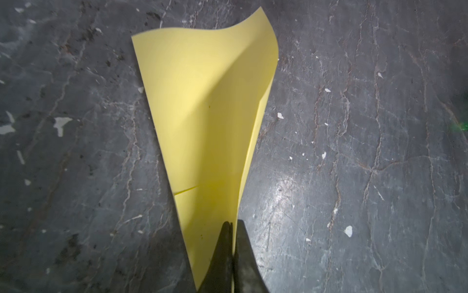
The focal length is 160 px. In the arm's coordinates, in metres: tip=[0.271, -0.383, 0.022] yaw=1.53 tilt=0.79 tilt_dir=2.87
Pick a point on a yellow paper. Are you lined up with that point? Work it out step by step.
Yellow paper: pixel (207, 71)
Going straight down, the gripper lands at: (228, 230)
Error right in the image ≈ -0.018 m
Error up in the image ≈ 0.099 m
Image right, in the arm's axes = (cos(yaw), sin(yaw)) = (cos(1.53), sin(1.53)) = (0.041, 0.999)
Image up, in the arm's axes = (-sin(yaw), cos(yaw)) = (-0.999, 0.041)
Move = error right × image right + error up × image up = -0.018 × (0.041, 0.999) + 0.099 × (-0.999, 0.041) = (-0.100, -0.014) m
Target = tip + move = (0.271, -0.383) + (-0.100, -0.014) = (0.171, -0.397) m
Length of the move = √((-0.100)² + (-0.014)²) = 0.101 m
Lined up (within 0.02 m)? 0.101 ≥ 0.02, so no
